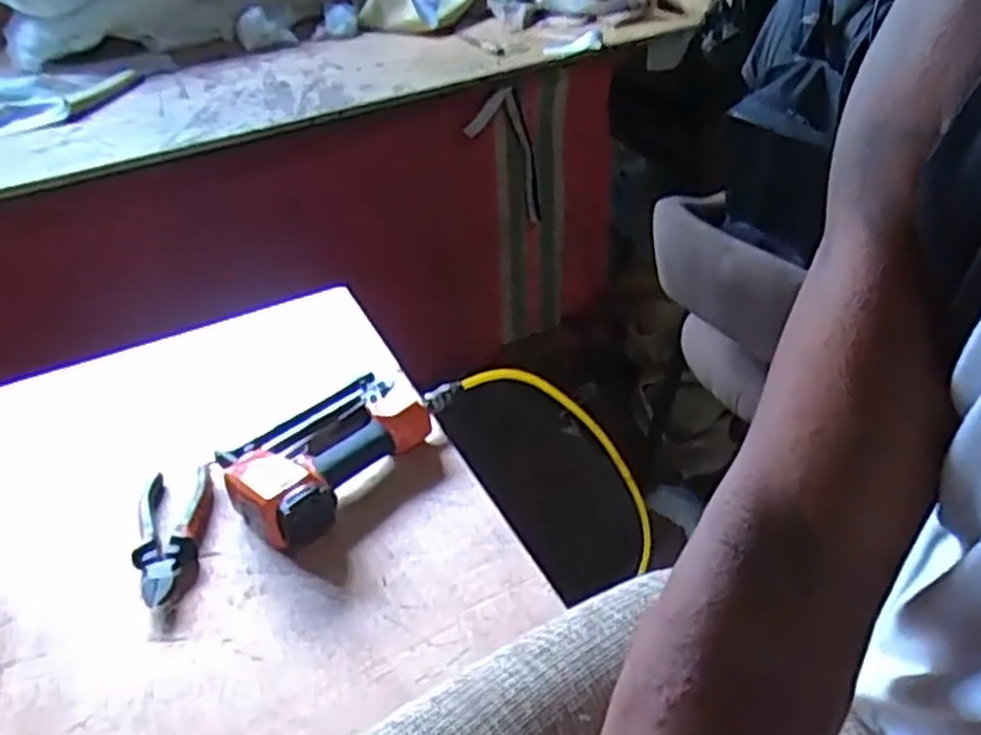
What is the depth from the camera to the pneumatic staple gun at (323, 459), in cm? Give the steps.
Opposite edges: (233, 507), (452, 389)
Actual size across the line of sight ≈ 25.7 cm
Apparent size = √((452 − 233)² + (507 − 389)²) = 249 px
Focal length ≈ 780 px
Distance from the camera = focal length × actual size / apparent size = 780 × 25.7 / 249 = 80.5 cm
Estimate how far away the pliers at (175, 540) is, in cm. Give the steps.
Opposite edges: (200, 465), (160, 611)
Actual size across the line of sight ≈ 14.3 cm
Apparent size = √((200 − 160)² + (611 − 465)²) = 151 px
Distance from the camera = focal length × actual size / apparent size = 780 × 14.3 / 151 = 73.9 cm
